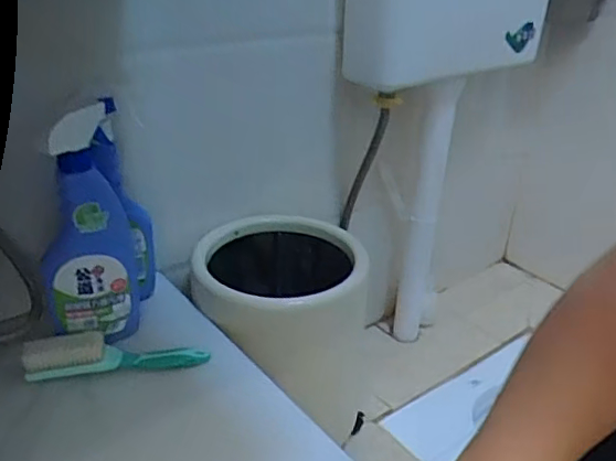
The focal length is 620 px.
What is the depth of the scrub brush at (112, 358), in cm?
66.7
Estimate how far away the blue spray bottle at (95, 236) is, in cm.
66.2
